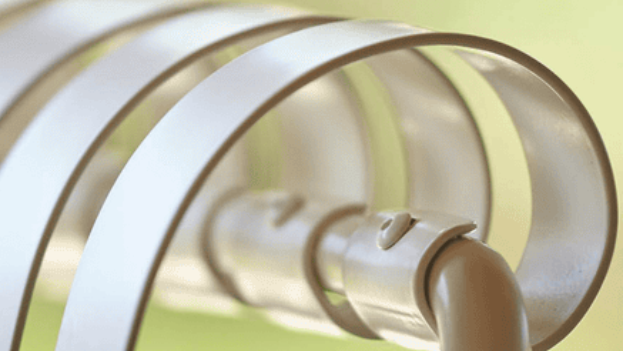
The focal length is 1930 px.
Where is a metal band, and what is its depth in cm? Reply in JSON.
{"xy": [13, 287], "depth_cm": 48.1}
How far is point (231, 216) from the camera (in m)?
0.539
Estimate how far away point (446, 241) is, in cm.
45.7
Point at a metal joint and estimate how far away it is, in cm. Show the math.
Position in the image: (331, 264)
Opposite edges: (206, 238), (425, 284)
Size in pixels = √((425 - 206)² + (284 - 238)²) = 224 px
Actual size ≈ 5.9 cm
Distance = focal length × actual size / size in pixels = 1930 × 5.9 / 224 = 50.8 cm
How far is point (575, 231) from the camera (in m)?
0.465
